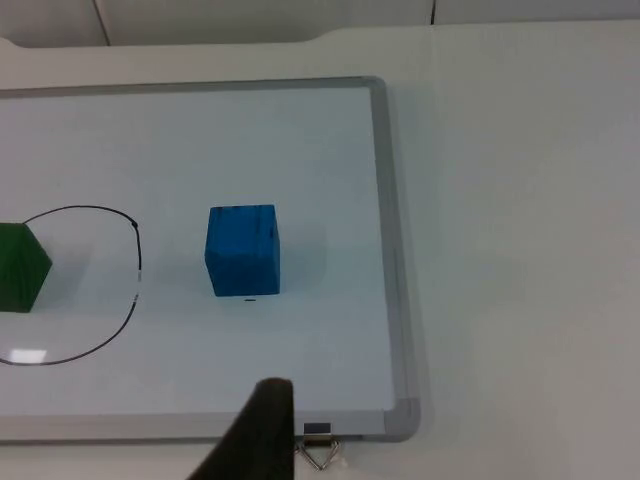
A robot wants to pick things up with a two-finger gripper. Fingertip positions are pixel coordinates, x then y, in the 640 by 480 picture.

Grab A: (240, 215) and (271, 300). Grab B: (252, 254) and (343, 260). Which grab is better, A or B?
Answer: A

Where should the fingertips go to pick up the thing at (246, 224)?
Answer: [[199, 257], [293, 254]]

